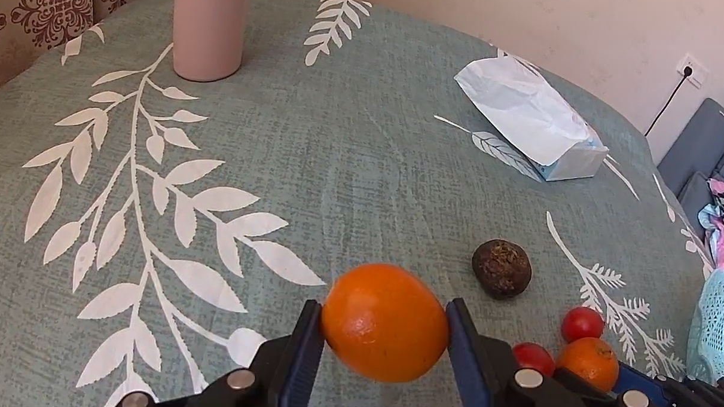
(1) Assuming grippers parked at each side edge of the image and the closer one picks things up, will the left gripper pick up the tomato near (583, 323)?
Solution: no
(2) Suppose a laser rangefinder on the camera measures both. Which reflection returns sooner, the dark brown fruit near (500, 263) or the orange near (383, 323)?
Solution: the orange
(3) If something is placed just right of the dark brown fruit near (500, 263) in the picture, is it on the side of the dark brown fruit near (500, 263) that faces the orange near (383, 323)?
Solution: no
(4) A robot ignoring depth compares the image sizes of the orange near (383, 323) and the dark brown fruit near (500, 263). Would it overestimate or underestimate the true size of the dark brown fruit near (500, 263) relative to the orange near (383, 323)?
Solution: underestimate
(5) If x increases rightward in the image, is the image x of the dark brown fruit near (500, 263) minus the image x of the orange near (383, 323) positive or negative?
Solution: positive
